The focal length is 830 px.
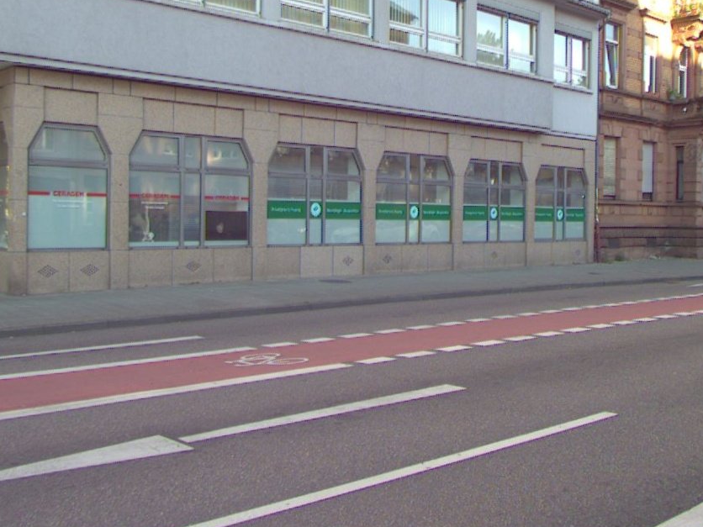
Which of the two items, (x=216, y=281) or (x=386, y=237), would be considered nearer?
(x=216, y=281)

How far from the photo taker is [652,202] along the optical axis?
30.4 metres

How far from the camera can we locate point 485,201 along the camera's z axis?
78.5ft

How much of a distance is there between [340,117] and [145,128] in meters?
5.16

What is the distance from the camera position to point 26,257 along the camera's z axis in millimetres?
14857

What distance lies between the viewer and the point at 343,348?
1020 centimetres

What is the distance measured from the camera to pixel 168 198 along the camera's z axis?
17764 millimetres

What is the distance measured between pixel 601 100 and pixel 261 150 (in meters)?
14.2

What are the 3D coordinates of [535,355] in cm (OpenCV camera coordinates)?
(211, 101, 973)

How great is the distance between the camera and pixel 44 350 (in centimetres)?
1009

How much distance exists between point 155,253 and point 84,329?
486cm

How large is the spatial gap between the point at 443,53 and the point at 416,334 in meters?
12.0

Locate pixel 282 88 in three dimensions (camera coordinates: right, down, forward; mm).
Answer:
(-1537, -3701, 18184)

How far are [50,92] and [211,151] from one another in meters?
3.68

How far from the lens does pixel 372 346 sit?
1037cm

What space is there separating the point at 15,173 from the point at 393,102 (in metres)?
9.49

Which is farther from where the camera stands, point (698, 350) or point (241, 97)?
point (241, 97)

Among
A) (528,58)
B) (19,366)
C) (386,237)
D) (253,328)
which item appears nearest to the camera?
(19,366)

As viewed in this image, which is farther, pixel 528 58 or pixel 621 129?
pixel 621 129

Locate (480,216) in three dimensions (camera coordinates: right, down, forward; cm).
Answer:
(365, -129, 2375)

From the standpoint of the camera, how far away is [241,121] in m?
17.9

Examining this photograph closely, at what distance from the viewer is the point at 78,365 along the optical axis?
890 centimetres

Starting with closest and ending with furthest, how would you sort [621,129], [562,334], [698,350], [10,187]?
[698,350] → [562,334] → [10,187] → [621,129]
